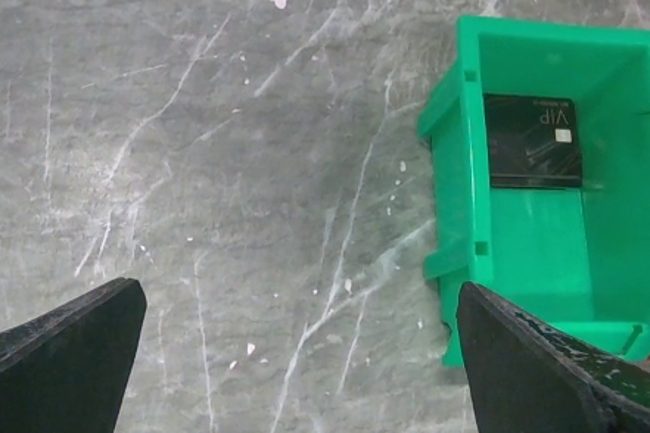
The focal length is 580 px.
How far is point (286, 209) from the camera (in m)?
0.35
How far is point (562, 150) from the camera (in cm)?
37.3
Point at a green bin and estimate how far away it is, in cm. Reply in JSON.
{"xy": [596, 258], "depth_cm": 36.0}
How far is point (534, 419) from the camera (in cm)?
10.5
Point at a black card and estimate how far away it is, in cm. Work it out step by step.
Position in the image: (534, 148)
Endpoints: (532, 96), (532, 186)
Size in pixels = 186 - 96 = 90 px
True size ≈ 6.0 cm
Depth = focal length * true size / size in pixels = 580 * 6.0 / 90 = 38.7 cm
